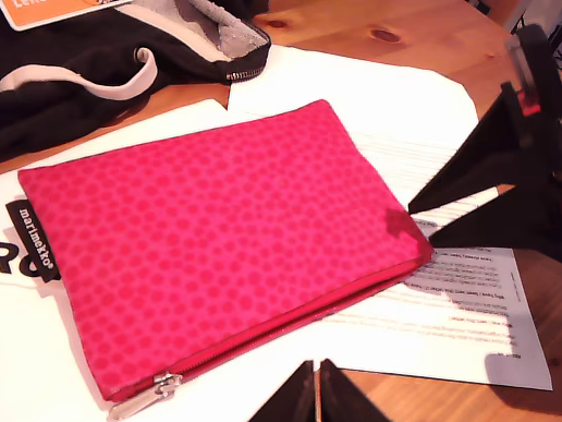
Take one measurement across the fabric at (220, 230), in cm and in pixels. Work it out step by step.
Actual size ≈ 19.0 cm
Edge pixels: (66, 288), (376, 173)
Size in the image = √((376 − 66)² + (288 − 173)²) = 331 px
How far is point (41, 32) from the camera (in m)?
0.352
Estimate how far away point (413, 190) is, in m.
0.363
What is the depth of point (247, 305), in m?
0.249
